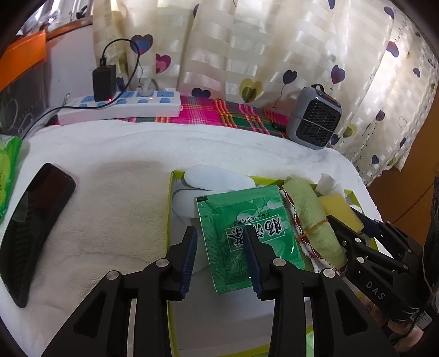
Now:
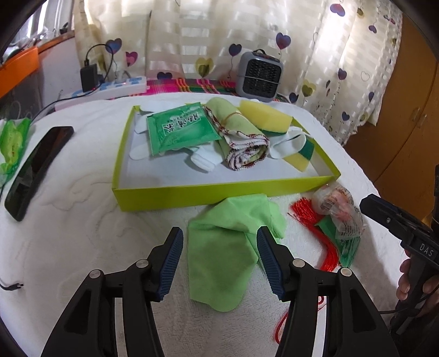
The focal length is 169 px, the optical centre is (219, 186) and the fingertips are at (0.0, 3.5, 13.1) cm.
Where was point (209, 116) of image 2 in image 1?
[290, 212]
